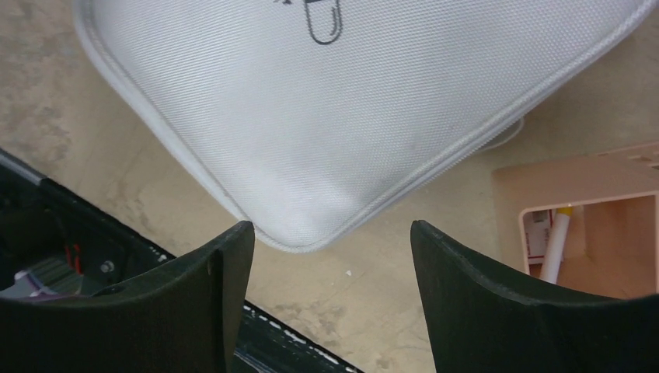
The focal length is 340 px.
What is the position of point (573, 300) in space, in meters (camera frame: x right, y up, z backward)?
(0.044, -0.020, -0.062)

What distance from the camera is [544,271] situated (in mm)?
218

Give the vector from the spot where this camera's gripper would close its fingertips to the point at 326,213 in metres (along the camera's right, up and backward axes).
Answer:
(-0.004, 0.003, -0.050)

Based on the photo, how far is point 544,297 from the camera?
0.066 metres

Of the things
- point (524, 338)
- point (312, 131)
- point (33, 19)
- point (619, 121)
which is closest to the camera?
point (524, 338)

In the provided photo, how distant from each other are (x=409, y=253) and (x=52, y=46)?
0.398 metres

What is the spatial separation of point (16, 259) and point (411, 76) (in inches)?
16.19

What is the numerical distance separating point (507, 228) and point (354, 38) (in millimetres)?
161

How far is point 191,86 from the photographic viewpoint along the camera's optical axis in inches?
7.70

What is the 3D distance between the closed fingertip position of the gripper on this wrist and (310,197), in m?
0.053

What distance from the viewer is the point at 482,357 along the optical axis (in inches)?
3.10

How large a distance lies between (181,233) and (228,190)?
17.9cm

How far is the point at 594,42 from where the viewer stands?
0.141m

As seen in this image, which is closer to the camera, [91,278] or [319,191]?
[319,191]

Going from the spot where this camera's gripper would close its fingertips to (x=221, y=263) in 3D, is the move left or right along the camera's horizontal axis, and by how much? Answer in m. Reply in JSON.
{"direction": "left", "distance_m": 0.034}

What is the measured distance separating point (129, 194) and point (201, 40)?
247mm

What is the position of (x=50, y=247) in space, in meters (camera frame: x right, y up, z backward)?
(-0.316, -0.061, -0.369)

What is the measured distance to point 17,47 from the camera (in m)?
0.338

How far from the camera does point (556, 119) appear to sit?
24.1cm

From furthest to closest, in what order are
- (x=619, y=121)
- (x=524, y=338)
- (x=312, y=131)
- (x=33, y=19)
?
(x=33, y=19), (x=619, y=121), (x=312, y=131), (x=524, y=338)

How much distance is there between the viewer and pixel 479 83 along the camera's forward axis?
0.516 ft

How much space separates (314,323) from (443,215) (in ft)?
0.581

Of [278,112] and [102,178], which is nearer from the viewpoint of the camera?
[278,112]

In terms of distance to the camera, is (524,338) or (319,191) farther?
(319,191)

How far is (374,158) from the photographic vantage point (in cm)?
18.1

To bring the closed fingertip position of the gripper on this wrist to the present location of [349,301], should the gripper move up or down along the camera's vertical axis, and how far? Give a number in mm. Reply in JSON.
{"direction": "down", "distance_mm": 92}

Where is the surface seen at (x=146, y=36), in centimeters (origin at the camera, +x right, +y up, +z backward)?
(-11.0, 9.0, -19.3)
